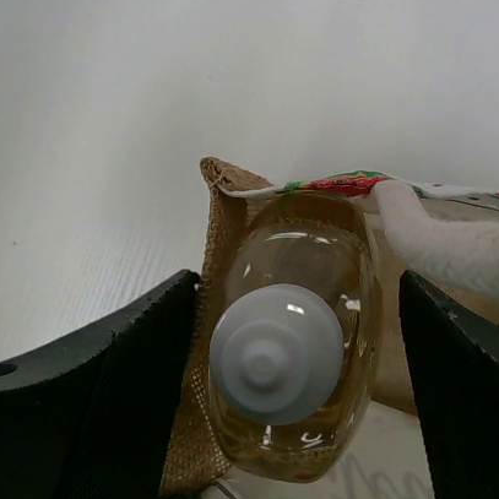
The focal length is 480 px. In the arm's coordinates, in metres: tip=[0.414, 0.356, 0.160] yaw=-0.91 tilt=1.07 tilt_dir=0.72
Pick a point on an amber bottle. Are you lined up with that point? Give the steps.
Amber bottle: at (289, 406)
Where the gripper would land if lowered vertically: (295, 278)
Error right in the picture ≈ 0.004 m
Error up in the picture ≈ -0.030 m
Picture right, in the arm's axes = (cos(yaw), sin(yaw)) = (cos(-0.91), sin(-0.91)) = (0.614, -0.790)
Picture up, in the arm's axes = (-sin(yaw), cos(yaw)) = (0.790, 0.614)
Move = error right · picture right + error up · picture up = 0.004 · (0.614, -0.790) + (-0.030) · (0.790, 0.614) = (-0.021, -0.022) m
Goal = tip + move = (0.414, 0.356) + (-0.021, -0.022) = (0.393, 0.334) m
Length of the move = √((-0.021)² + (-0.022)²) = 0.030 m
Lined up (within 0.02 m)? 0.030 ≥ 0.02, so no
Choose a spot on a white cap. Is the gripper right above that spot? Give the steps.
White cap: at (276, 353)
Where the gripper would land if lowered vertically: (295, 278)
Error right in the picture ≈ 0.002 m
Error up in the picture ≈ -0.018 m
Picture right, in the arm's axes = (cos(yaw), sin(yaw)) = (cos(-0.91), sin(-0.91)) = (0.614, -0.790)
Picture up, in the arm's axes = (-sin(yaw), cos(yaw)) = (0.790, 0.614)
Move = error right · picture right + error up · picture up = 0.002 · (0.614, -0.790) + (-0.018) · (0.790, 0.614) = (-0.013, -0.013) m
Goal = tip + move = (0.414, 0.356) + (-0.013, -0.013) = (0.401, 0.343) m
Length of the move = √((-0.013)² + (-0.013)²) = 0.018 m
Lined up (within 0.02 m)? 0.018 < 0.02, so yes
